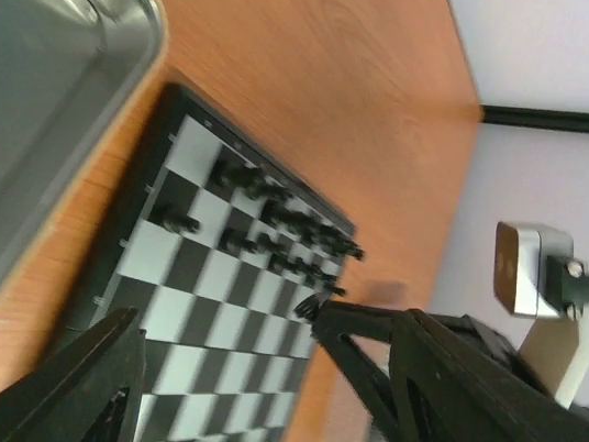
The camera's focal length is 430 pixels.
To reach the board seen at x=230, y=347, how far do I go left or right, up or down, forward or back? Roughly is fine. Answer: Left: 0.03 m, then down: 0.17 m, then forward: 0.16 m
